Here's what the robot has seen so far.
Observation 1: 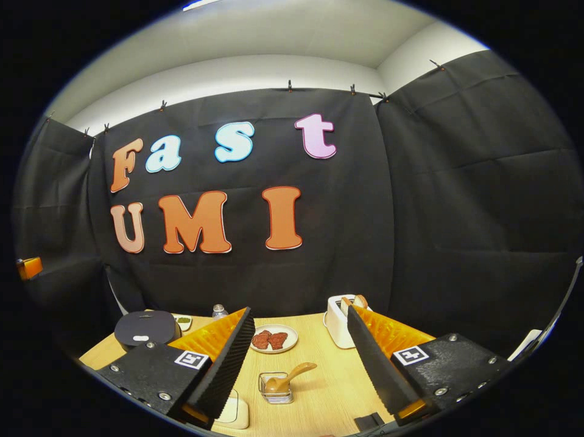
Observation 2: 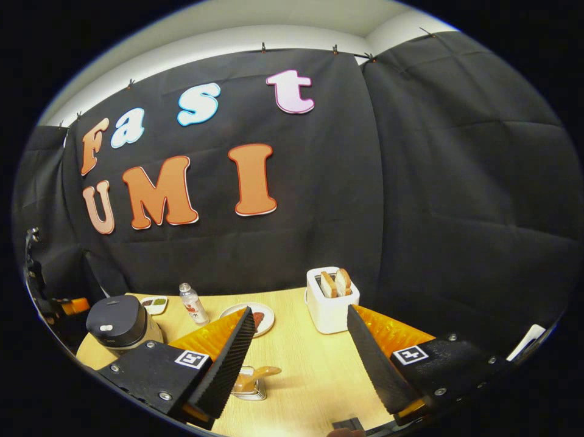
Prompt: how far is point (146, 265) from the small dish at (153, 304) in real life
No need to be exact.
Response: 224 millimetres

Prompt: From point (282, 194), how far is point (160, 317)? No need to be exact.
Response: 791 millimetres

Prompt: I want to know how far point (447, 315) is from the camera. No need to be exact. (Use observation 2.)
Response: 473 millimetres

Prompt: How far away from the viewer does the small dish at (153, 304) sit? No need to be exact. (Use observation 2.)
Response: 639 millimetres

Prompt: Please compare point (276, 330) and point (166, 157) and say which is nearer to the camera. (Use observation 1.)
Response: point (276, 330)

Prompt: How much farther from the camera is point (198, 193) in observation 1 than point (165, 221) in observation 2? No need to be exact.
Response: 115 millimetres

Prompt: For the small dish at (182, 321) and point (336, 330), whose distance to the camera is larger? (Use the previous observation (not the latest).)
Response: the small dish at (182, 321)

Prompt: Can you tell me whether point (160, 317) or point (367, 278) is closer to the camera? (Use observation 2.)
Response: point (160, 317)

